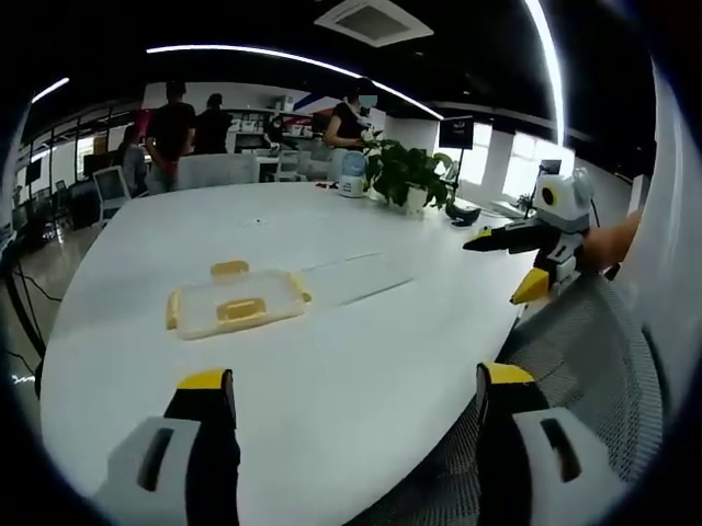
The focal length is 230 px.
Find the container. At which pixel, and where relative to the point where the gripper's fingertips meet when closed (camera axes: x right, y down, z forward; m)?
(236, 301), offset (-0.131, -0.006, 0.110)

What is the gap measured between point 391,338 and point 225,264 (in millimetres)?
250

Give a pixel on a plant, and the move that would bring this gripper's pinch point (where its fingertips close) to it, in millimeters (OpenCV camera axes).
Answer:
(408, 176), offset (194, -360, 659)

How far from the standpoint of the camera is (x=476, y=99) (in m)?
3.687

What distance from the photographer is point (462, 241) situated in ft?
2.322

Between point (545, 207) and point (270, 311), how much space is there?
38.9 cm

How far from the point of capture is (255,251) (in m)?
0.424

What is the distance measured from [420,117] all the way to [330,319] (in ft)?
22.190

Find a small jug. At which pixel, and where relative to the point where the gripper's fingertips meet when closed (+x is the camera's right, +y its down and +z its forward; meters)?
[351, 176], offset (-0.014, -0.421, 0.834)

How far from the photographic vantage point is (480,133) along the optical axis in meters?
4.616

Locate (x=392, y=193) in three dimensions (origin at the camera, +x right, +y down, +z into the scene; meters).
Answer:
(0.140, -0.265, 0.854)

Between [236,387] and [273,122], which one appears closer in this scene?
[236,387]

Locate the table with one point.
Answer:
[362,351]

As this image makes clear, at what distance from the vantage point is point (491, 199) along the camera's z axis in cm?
489.2

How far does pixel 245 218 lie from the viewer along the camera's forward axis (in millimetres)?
583

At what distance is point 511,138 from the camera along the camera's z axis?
4122 millimetres

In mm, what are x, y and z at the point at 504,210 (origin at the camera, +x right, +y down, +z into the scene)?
(2675, -932, 3490)

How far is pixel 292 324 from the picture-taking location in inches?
10.68

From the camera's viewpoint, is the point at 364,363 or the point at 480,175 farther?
the point at 480,175

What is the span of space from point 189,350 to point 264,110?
16.584ft
